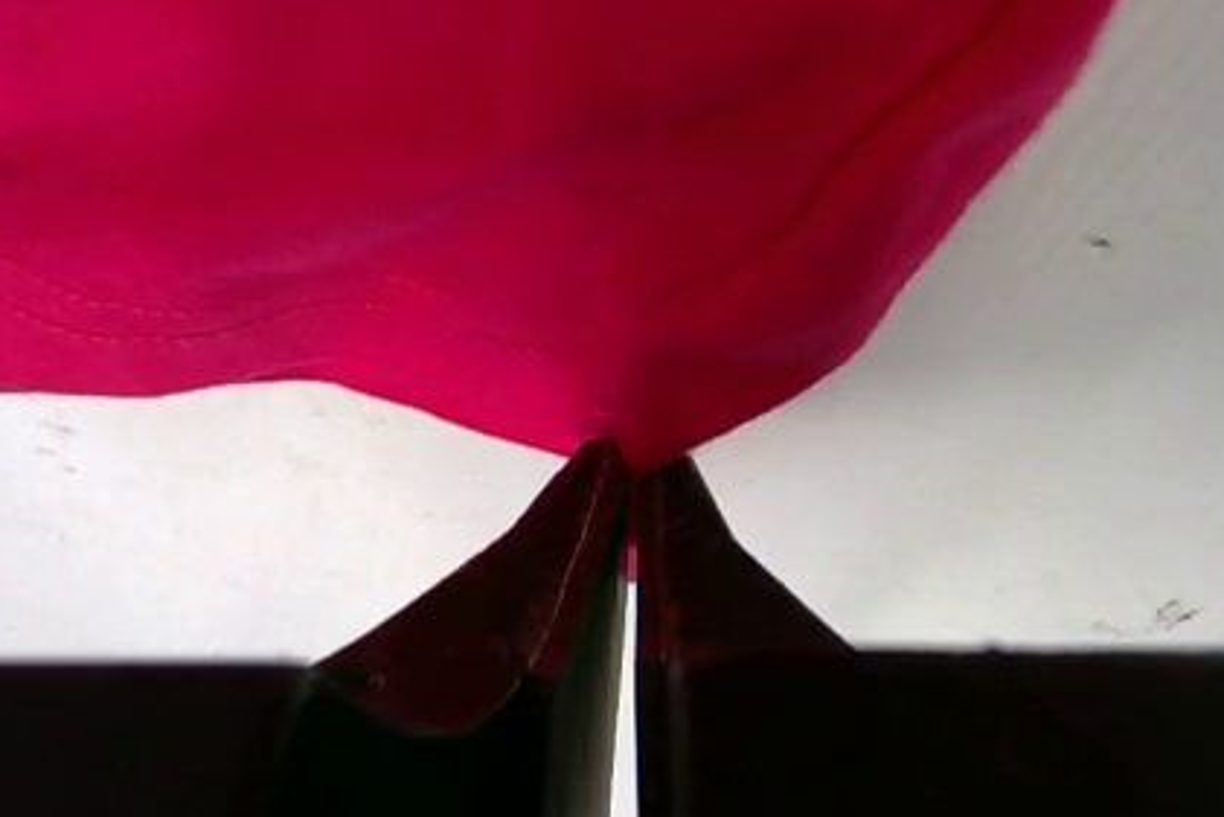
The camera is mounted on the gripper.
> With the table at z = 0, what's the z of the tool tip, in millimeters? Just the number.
15
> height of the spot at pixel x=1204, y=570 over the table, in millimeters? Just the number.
0
